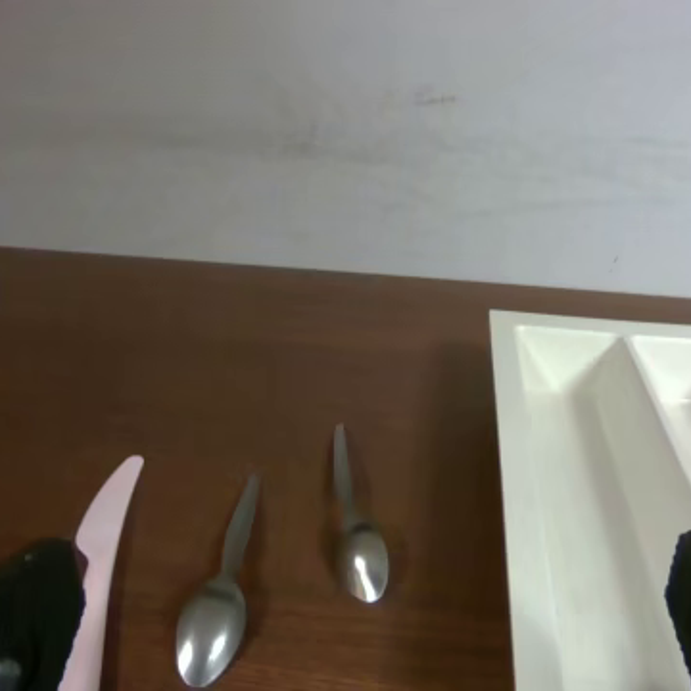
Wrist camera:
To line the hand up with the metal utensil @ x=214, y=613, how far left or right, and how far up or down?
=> 0.07 m to the left and 0.15 m down
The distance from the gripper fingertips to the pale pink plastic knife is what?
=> 0.28 m
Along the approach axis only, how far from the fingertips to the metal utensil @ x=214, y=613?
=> 0.12 m
